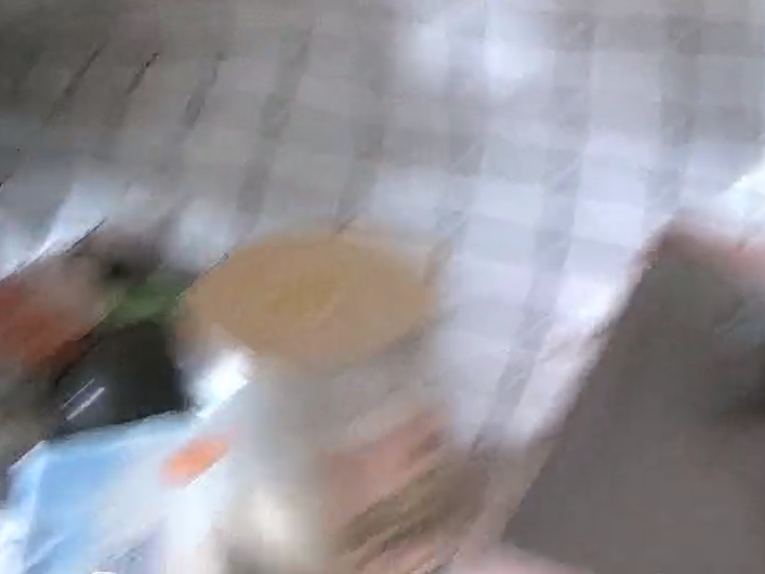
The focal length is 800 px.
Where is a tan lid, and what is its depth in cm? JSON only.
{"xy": [298, 300], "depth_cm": 21.4}
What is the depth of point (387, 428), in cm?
21.7
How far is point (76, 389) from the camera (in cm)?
31.3
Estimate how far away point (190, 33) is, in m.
0.38
